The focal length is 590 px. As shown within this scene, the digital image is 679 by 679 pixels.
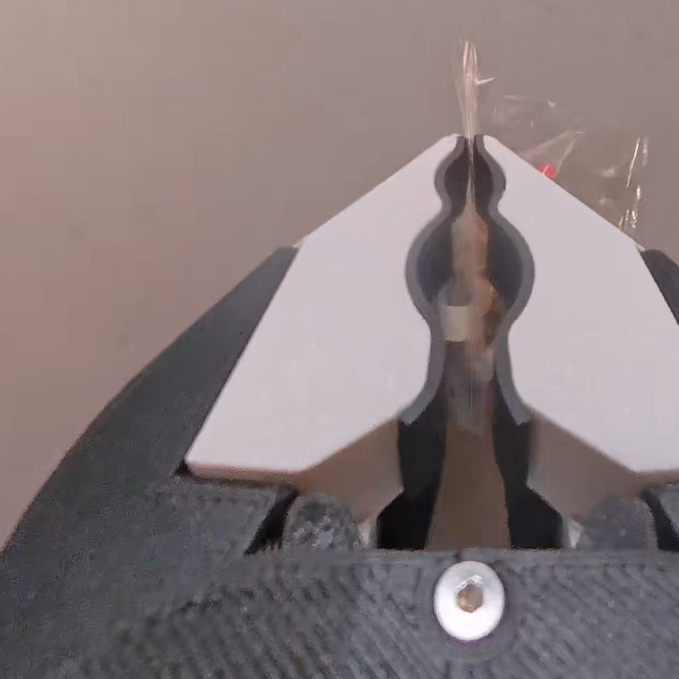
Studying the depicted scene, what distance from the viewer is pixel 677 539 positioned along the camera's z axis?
0.194ft

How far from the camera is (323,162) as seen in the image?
153mm

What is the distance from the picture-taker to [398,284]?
0.294 feet

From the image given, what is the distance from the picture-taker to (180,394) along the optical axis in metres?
0.08

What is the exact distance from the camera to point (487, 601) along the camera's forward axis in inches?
2.25

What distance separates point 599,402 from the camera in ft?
0.23

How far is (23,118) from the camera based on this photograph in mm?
140

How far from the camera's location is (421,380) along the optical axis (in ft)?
0.25

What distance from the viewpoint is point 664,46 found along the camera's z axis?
0.17 m
